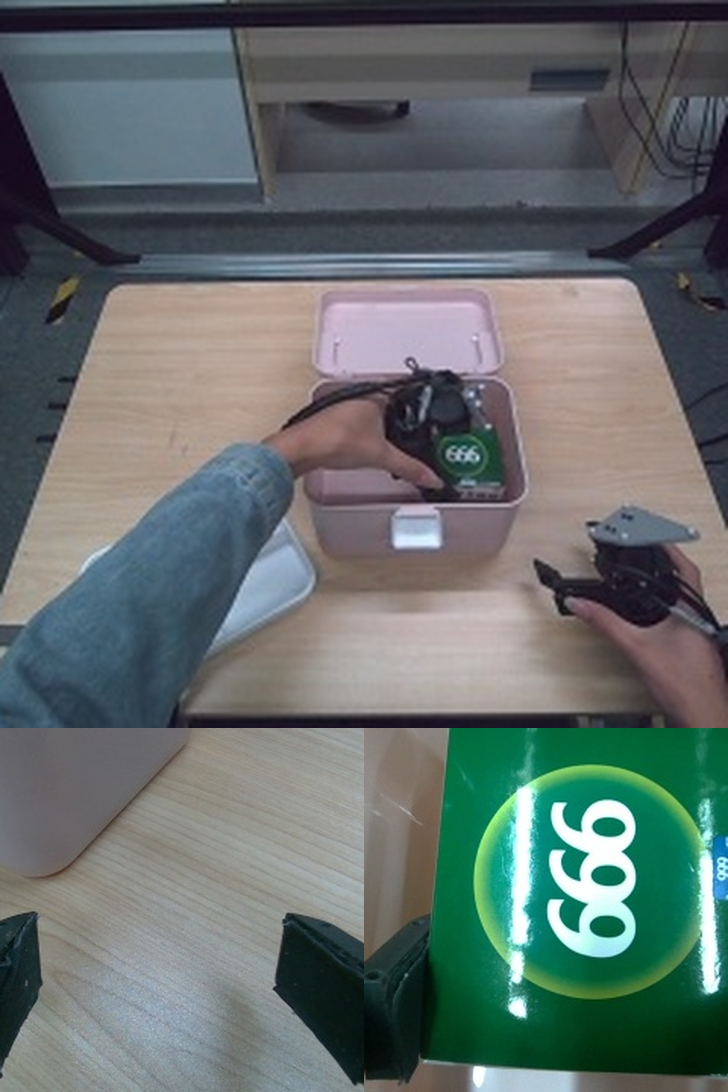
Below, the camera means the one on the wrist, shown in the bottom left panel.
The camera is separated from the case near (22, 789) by 4.1 inches.
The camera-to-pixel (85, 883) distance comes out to 5.7 inches.
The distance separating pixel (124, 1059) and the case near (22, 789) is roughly 3.9 inches.
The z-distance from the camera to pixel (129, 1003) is 4.8 inches.
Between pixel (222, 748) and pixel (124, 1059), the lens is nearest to pixel (124, 1059).
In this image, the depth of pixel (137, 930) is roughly 5.4 inches.
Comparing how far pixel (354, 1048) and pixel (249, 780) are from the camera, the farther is pixel (249, 780).
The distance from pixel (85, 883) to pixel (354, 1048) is 4.5 inches.
